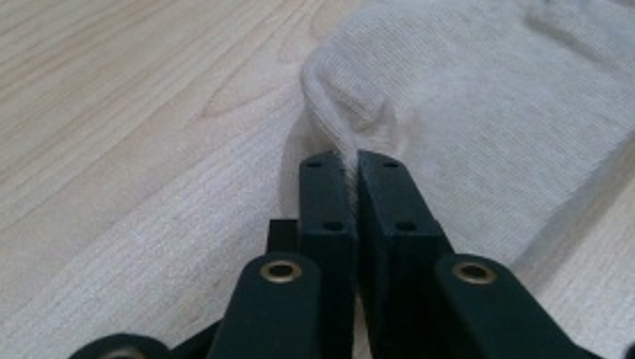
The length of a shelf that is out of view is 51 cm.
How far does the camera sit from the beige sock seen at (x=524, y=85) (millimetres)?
143 millimeters
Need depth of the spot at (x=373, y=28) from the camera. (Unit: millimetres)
144 millimeters
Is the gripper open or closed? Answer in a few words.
Closed, pinching the fabric
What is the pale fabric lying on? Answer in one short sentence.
The pale fabric is lying on a light wood-grain surface.
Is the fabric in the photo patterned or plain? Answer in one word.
Plain
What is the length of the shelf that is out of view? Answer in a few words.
51 cm
